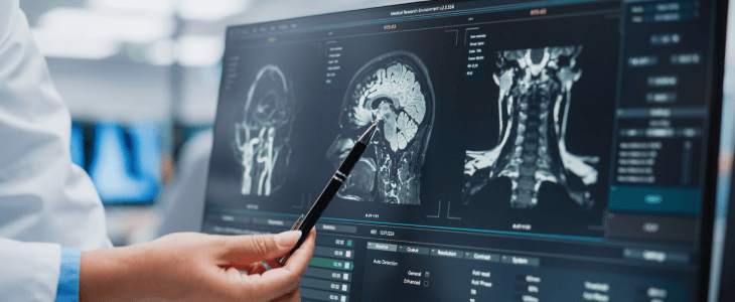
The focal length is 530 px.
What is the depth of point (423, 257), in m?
0.395
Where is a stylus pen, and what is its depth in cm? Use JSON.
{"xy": [329, 190], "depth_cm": 40.3}
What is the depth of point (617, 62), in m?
0.350
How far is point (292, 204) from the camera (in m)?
0.464
